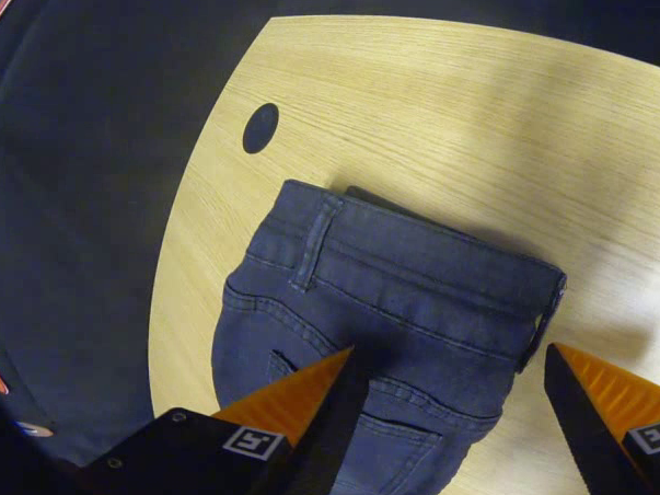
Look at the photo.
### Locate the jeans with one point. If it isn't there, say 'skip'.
(388, 322)

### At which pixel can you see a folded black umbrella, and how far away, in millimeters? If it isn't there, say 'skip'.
skip

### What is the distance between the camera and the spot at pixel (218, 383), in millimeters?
225 mm

